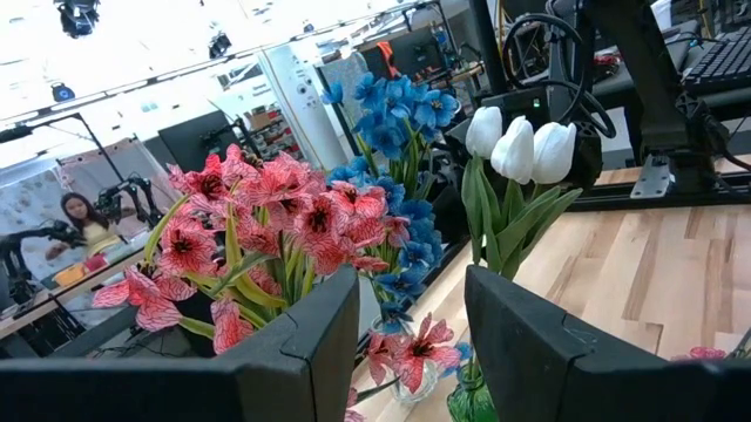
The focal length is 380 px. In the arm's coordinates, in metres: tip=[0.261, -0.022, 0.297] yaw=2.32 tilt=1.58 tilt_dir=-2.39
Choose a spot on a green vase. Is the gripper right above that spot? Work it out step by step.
Green vase: at (471, 402)
Where the gripper would land: below the picture
Gap right in the picture ~ -0.007 m
Gap up in the picture ~ 0.195 m
Picture right, in the arm's axes = (cos(yaw), sin(yaw)) = (cos(2.32), sin(2.32)) = (-0.681, 0.732)
Picture up, in the arm's axes = (-sin(yaw), cos(yaw)) = (-0.732, -0.681)
Move = gap right * picture right + gap up * picture up = -0.007 * (-0.681, 0.732) + 0.195 * (-0.732, -0.681) = (-0.138, -0.138) m
New position = tip + move = (0.261, -0.022) + (-0.138, -0.138) = (0.123, -0.160) m
Length of the move = sqrt((-0.138)**2 + (-0.138)**2) = 0.195 m
Lined up (within 0.02 m)? 0.195 >= 0.02, so no
